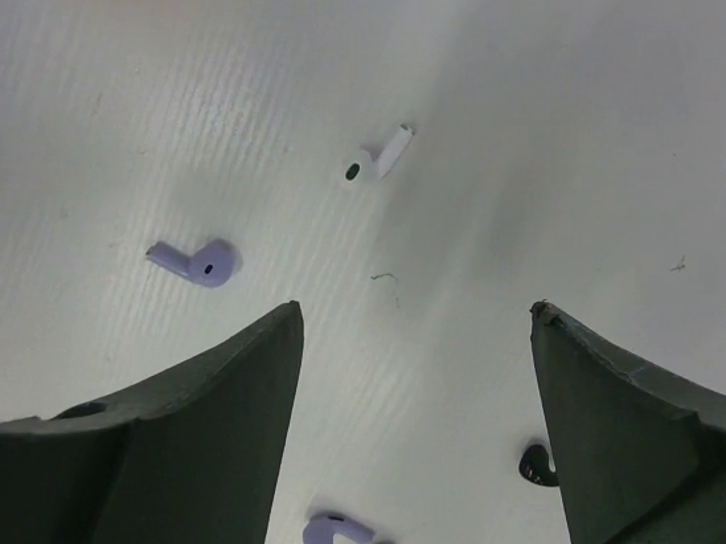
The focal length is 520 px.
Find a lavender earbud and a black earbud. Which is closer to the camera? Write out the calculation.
Lavender earbud: at (209, 266), depth ≈ 19.7 cm
Black earbud: at (533, 467), depth ≈ 23.2 cm
Compare the depths: 19.7 < 23.2
Answer: lavender earbud
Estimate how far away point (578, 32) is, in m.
0.19
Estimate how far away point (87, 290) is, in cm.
20.4
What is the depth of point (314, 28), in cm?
18.2
